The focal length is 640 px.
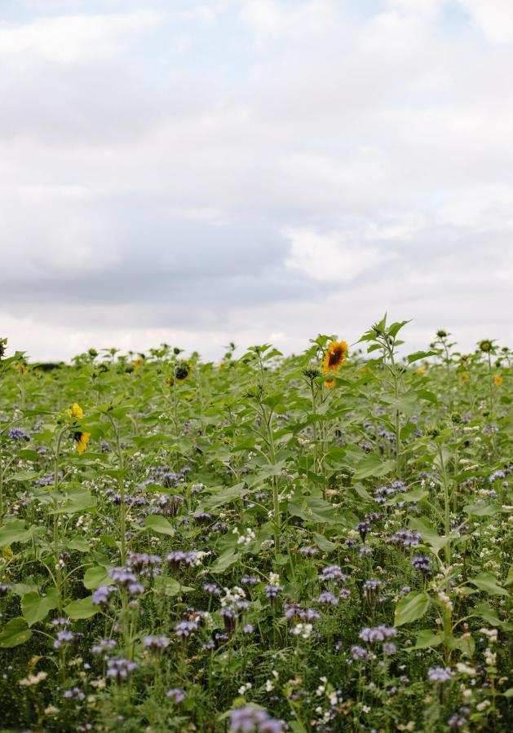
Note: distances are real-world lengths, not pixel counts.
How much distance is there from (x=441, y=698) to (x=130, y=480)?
3883 mm

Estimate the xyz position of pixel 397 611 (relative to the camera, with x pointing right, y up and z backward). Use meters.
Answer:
(0.72, -1.26, -3.28)

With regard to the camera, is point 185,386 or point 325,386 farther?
point 185,386

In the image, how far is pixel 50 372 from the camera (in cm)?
1576

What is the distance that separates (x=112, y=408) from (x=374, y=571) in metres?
2.36

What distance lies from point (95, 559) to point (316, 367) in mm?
2228

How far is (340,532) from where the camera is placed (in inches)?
187

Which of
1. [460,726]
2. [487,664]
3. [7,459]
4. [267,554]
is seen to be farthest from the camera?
[7,459]

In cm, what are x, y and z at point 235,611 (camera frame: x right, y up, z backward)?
(-11, -123, -321)

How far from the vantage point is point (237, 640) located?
371 cm

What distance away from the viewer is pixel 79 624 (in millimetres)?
3957

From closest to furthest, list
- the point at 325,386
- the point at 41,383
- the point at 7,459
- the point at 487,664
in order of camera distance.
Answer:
the point at 487,664
the point at 325,386
the point at 7,459
the point at 41,383

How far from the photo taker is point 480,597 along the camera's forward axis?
4465 millimetres

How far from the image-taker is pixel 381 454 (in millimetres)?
7848

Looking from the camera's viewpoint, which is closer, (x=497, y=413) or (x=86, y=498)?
(x=86, y=498)

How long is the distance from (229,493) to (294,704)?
1499mm

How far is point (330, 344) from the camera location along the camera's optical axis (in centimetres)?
585

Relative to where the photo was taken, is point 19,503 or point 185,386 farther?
point 185,386

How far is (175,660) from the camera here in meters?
3.47

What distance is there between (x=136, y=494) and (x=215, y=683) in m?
2.82

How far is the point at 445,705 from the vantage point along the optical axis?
2936 mm

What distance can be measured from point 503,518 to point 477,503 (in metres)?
1.67

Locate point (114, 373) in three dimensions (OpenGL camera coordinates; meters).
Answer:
(-2.10, -0.10, -9.45)
